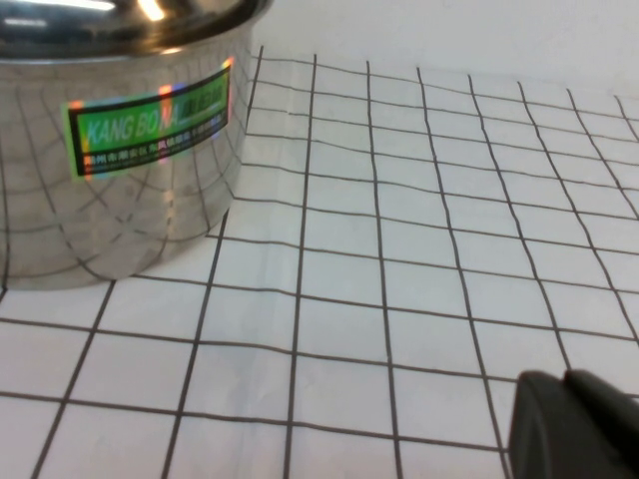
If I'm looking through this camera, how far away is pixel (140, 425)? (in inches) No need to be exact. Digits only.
10

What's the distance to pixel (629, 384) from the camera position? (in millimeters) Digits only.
317

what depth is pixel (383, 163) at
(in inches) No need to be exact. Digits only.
17

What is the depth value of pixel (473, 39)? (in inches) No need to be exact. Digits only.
21

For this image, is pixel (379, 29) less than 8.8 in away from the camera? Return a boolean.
false

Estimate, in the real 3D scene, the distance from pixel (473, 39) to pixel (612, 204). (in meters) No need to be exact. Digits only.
0.20

